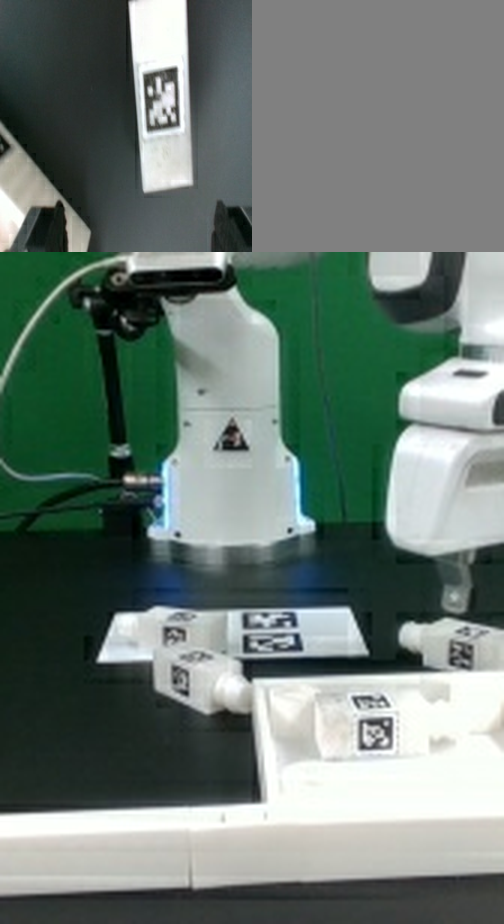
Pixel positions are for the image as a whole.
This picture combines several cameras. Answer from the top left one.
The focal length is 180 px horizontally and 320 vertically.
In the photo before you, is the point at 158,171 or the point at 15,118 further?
the point at 15,118

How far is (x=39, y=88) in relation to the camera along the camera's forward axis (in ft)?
0.444

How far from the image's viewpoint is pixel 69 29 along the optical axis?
12.8 centimetres

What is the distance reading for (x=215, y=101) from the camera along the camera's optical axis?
0.131 meters

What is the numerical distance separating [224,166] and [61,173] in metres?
0.128

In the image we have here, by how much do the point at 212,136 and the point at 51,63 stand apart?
125mm

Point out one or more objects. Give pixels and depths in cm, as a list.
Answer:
- leg (161,96): 10.2 cm

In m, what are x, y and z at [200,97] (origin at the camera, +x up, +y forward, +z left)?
(0.011, 0.131, -0.054)

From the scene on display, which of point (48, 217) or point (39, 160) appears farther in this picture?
point (39, 160)

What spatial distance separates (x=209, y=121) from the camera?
0.133 metres

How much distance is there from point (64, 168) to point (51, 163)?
1.1 cm

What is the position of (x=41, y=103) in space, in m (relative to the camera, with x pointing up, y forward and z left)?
(0.009, 0.137, 0.067)

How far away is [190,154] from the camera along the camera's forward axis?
0.347 ft

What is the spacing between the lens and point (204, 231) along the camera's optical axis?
14.6cm

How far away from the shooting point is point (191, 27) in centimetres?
12.4

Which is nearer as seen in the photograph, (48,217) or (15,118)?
(48,217)

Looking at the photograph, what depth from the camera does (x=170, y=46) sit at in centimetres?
9.7

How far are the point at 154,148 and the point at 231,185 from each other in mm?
75
